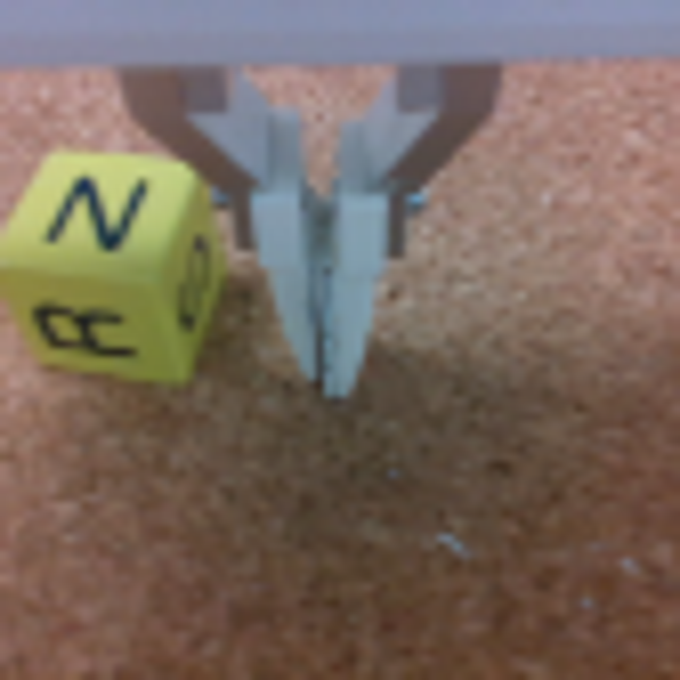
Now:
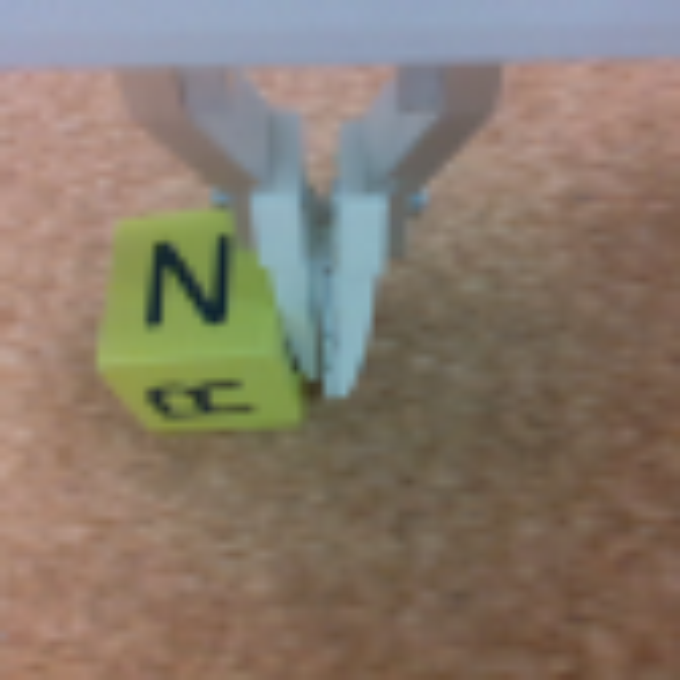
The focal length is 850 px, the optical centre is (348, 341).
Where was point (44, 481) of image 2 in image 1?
out of view
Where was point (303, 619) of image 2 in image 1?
out of view
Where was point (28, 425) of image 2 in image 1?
out of view
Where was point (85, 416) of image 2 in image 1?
out of view
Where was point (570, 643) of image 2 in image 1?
out of view
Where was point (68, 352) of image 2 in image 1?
out of view
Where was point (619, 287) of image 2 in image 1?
out of view
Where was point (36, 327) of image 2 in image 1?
out of view
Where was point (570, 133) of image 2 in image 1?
out of view
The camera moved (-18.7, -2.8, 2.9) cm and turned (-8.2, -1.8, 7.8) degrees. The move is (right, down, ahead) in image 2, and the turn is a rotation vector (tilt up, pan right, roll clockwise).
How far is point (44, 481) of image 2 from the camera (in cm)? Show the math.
Match in image 1: out of view, so can't triangulate
Estimated depth ≈ 18.4 cm
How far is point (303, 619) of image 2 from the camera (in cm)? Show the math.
Match in image 1: out of view, so can't triangulate
Estimated depth ≈ 16.3 cm
